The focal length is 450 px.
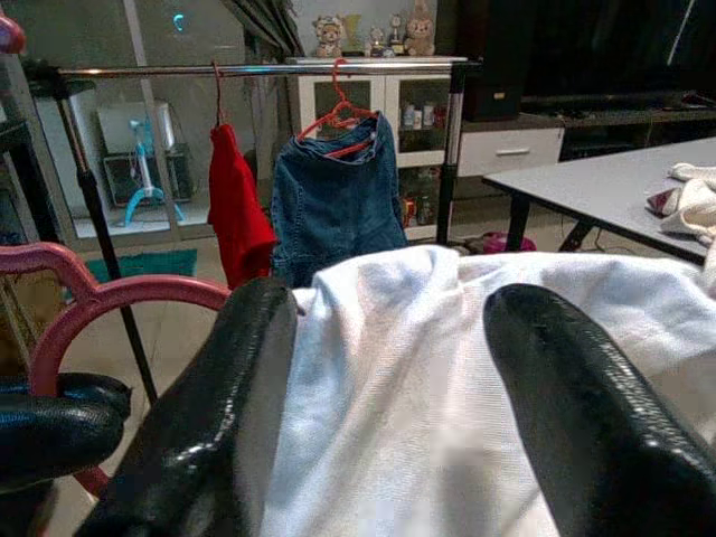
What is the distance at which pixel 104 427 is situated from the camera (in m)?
0.13

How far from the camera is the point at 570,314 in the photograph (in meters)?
0.08

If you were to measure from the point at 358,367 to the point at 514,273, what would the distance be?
5.4 cm

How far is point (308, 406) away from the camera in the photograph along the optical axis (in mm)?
114

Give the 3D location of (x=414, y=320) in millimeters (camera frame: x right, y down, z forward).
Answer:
(15, 15, 122)

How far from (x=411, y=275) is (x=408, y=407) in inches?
1.41

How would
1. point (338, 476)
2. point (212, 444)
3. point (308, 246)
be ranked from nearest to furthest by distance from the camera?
1. point (212, 444)
2. point (338, 476)
3. point (308, 246)

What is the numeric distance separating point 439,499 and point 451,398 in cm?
2.5

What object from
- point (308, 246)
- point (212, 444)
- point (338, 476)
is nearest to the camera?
point (212, 444)

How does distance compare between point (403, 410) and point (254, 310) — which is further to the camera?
point (403, 410)

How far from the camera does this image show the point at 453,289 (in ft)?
0.42

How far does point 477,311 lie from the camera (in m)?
0.13

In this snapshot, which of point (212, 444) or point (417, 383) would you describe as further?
point (417, 383)

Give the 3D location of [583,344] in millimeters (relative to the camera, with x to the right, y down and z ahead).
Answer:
(36, 13, 72)

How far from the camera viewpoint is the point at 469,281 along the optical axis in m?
0.13

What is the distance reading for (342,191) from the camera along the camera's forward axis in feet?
2.79

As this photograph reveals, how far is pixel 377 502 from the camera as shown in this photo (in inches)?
4.44

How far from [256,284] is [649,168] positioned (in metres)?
1.04

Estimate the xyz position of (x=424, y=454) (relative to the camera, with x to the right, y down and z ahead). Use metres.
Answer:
(0.018, 0.050, 0.118)

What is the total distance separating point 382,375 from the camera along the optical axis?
0.383ft

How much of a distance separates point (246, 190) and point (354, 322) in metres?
0.69

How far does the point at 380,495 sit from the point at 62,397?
97 mm

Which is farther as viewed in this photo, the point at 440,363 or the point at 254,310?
the point at 440,363
